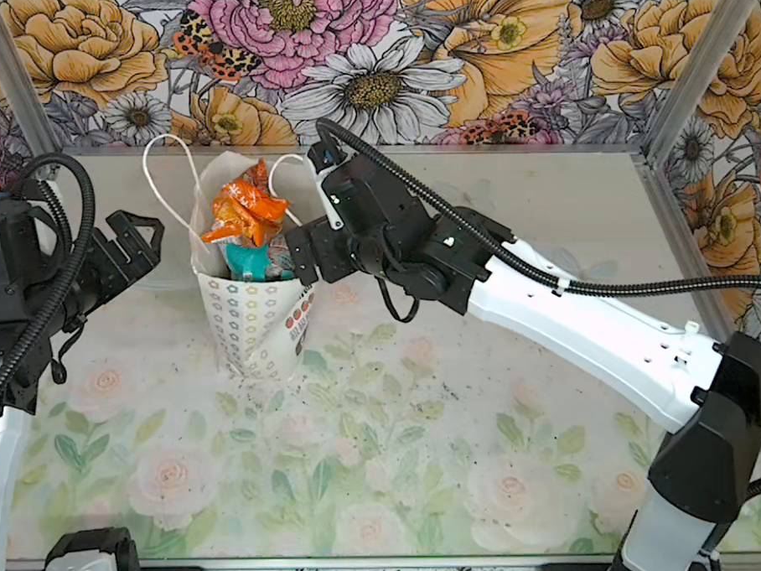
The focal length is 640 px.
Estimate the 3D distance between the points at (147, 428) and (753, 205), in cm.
98.5
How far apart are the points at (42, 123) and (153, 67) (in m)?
0.258
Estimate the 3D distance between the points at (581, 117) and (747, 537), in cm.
73.0
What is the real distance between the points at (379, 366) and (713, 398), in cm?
55.8
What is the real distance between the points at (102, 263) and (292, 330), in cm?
36.7
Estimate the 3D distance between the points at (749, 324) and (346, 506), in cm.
70.5
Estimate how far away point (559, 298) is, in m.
0.499
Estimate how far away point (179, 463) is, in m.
0.863
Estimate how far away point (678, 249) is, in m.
1.113
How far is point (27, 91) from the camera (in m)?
1.148
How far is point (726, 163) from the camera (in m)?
1.075
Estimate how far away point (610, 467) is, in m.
0.860
